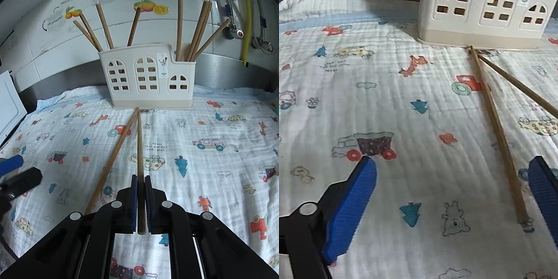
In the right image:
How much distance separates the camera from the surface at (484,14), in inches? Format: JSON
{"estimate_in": 10.6}
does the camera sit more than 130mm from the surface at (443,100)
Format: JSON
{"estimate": true}
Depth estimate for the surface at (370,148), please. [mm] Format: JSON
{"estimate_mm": 202}
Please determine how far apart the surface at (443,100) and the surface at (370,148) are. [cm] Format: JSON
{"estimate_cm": 9.1}
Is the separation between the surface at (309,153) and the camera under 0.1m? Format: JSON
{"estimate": false}
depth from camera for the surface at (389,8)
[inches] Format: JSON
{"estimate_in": 13.7}
